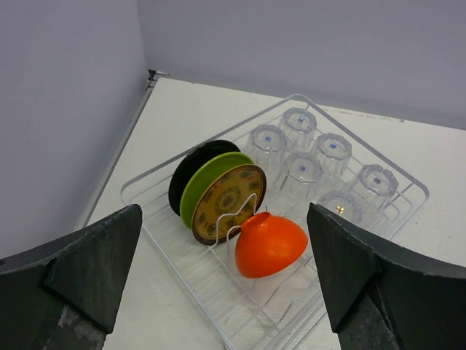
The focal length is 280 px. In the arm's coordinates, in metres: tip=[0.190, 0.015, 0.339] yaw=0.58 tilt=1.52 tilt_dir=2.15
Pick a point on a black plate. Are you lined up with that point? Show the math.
Black plate: pixel (188, 173)
Going straight down, the gripper lands at: (208, 338)
Offset right in the image ≈ -0.045 m
Offset up in the image ≈ 0.198 m
Image right, in the arm's axes = (cos(yaw), sin(yaw)) = (cos(0.58), sin(0.58)) = (0.836, 0.548)
Image up, in the arm's axes = (-sin(yaw), cos(yaw)) = (-0.548, 0.836)
Move = offset right × image right + offset up × image up = -0.045 × (0.836, 0.548) + 0.198 × (-0.548, 0.836) = (-0.146, 0.141) m
Goal = tip + move = (0.190, 0.015) + (-0.146, 0.141) = (0.044, 0.156) m
Length of the move = √((-0.146)² + 0.141²) = 0.203 m
Lined up (within 0.02 m)? 0.203 ≥ 0.02, so no
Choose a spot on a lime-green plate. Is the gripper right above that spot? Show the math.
Lime-green plate: pixel (207, 182)
Going straight down, the gripper lands at: (208, 338)
Offset right in the image ≈ -0.016 m
Offset up in the image ≈ 0.185 m
Image right, in the arm's axes = (cos(yaw), sin(yaw)) = (cos(0.58), sin(0.58)) = (0.836, 0.548)
Image up, in the arm's axes = (-sin(yaw), cos(yaw)) = (-0.548, 0.836)
Move = offset right × image right + offset up × image up = -0.016 × (0.836, 0.548) + 0.185 × (-0.548, 0.836) = (-0.115, 0.146) m
Goal = tip + move = (0.190, 0.015) + (-0.115, 0.146) = (0.075, 0.161) m
Length of the move = √((-0.115)² + 0.146²) = 0.186 m
Lined up (within 0.02 m)? 0.186 ≥ 0.02, so no
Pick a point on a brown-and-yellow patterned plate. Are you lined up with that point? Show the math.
Brown-and-yellow patterned plate: pixel (230, 203)
Going straight down, the gripper lands at: (208, 338)
Offset right in the image ≈ 0.023 m
Offset up in the image ≈ 0.182 m
Image right, in the arm's axes = (cos(yaw), sin(yaw)) = (cos(0.58), sin(0.58)) = (0.836, 0.548)
Image up, in the arm's axes = (-sin(yaw), cos(yaw)) = (-0.548, 0.836)
Move = offset right × image right + offset up × image up = 0.023 × (0.836, 0.548) + 0.182 × (-0.548, 0.836) = (-0.081, 0.165) m
Goal = tip + move = (0.190, 0.015) + (-0.081, 0.165) = (0.109, 0.180) m
Length of the move = √((-0.081)² + 0.165²) = 0.184 m
Lined up (within 0.02 m)? 0.184 ≥ 0.02, so no
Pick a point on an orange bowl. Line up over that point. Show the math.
Orange bowl: pixel (271, 245)
Going straight down, the gripper lands at: (208, 338)
Offset right in the image ≈ 0.075 m
Offset up in the image ≈ 0.093 m
Image right, in the arm's axes = (cos(yaw), sin(yaw)) = (cos(0.58), sin(0.58)) = (0.836, 0.548)
Image up, in the arm's axes = (-sin(yaw), cos(yaw)) = (-0.548, 0.836)
Move = offset right × image right + offset up × image up = 0.075 × (0.836, 0.548) + 0.093 × (-0.548, 0.836) = (0.012, 0.119) m
Goal = tip + move = (0.190, 0.015) + (0.012, 0.119) = (0.202, 0.134) m
Length of the move = √(0.012² + 0.119²) = 0.120 m
Already lined up (within 0.02 m)? 0.120 ≥ 0.02, so no
